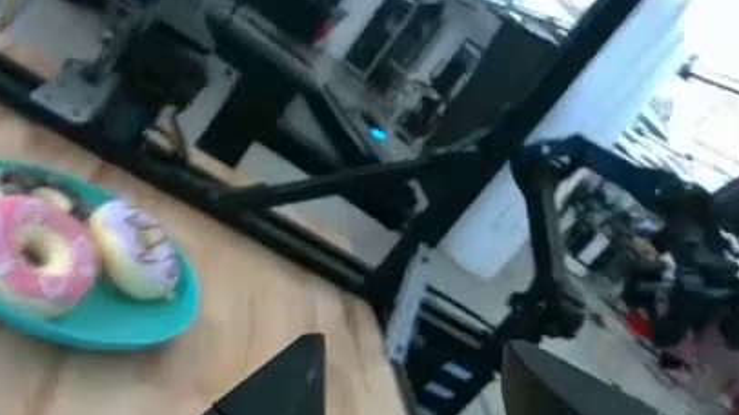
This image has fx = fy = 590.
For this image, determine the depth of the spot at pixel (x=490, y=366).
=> 747mm, roughly.
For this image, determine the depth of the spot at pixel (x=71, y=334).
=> 349mm, roughly.
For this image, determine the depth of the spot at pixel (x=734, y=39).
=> 3272mm, roughly.
